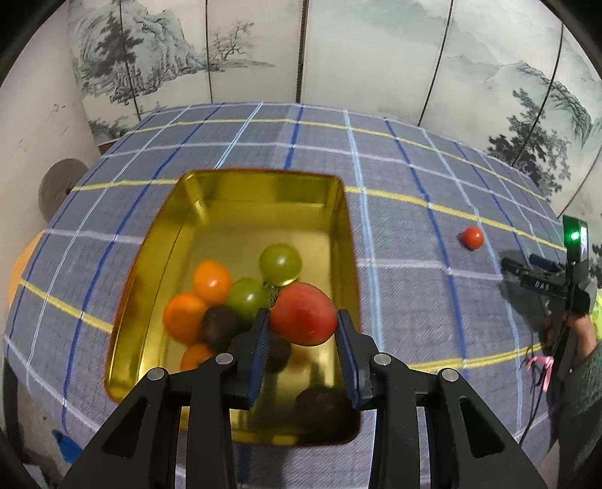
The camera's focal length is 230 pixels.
How far is pixel [412, 223] from me, looking through this camera? [cm] 26.6 cm
How far is pixel [389, 163] from me, looking through this camera? [cm] 34.6 cm
Depth reading at pixel [157, 266]? [cm] 18.9 cm
